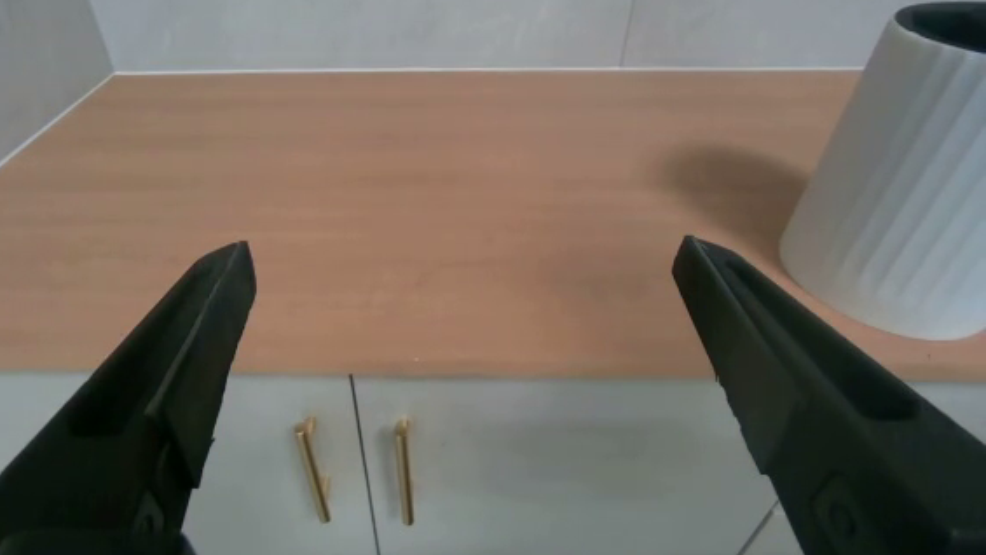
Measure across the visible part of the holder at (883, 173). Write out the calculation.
Actual size ~ 21.2 cm
Edge pixels: (883, 34), (883, 328)
Apparent size = 328 - 34 = 294 px
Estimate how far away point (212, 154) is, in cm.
65.9
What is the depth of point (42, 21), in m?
0.72
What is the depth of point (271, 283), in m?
0.47
